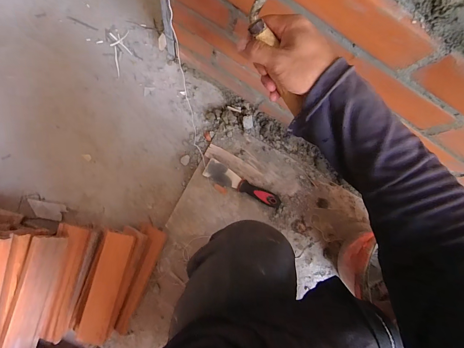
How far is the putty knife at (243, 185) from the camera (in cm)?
65.1
